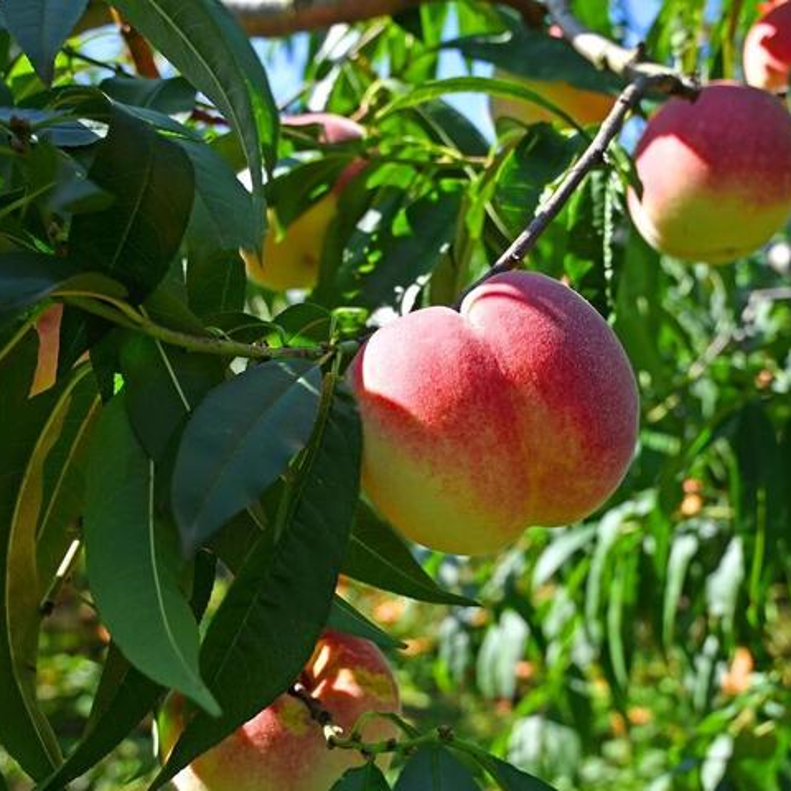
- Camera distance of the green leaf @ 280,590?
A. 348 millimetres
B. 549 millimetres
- B
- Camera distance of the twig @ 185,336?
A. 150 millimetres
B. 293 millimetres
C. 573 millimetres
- C
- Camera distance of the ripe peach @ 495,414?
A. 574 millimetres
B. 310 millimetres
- A
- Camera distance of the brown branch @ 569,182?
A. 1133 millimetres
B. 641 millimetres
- B
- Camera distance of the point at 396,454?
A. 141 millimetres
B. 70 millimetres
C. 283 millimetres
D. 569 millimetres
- D
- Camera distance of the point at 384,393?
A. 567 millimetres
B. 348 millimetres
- A
